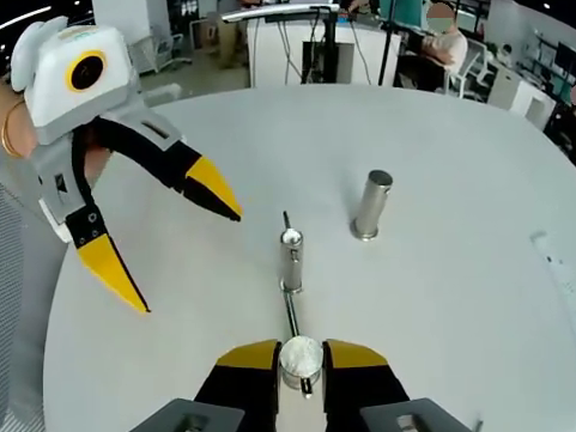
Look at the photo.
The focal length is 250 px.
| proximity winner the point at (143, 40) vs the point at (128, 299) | The point at (128, 299) |
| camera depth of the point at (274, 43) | 1.51 m |
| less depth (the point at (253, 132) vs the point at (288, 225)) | The point at (288, 225) |
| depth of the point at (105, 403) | 0.11 m |
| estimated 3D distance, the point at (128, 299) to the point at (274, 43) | 1.91 m |
